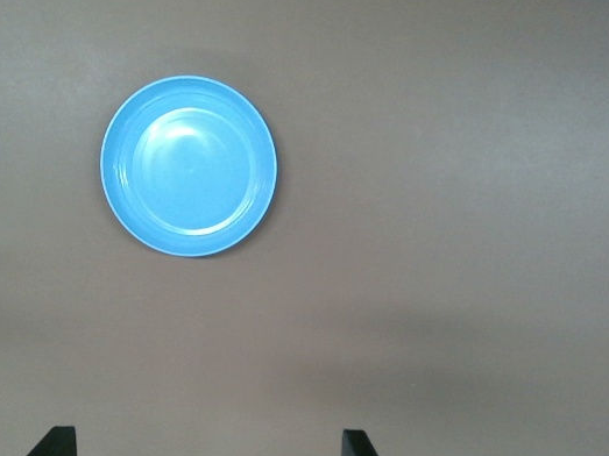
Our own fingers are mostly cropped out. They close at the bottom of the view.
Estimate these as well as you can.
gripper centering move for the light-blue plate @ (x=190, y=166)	left: 46 millimeters and up: 141 millimeters
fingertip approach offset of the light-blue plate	378 millimeters
